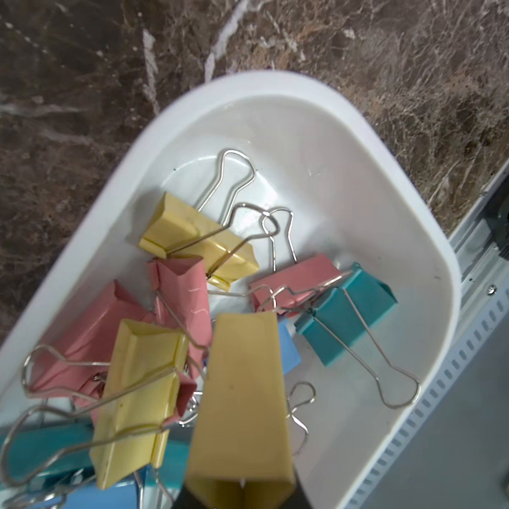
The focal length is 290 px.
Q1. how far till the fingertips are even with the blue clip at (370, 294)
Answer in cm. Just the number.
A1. 6.0

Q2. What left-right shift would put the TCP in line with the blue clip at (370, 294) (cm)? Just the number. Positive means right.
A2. +6.6

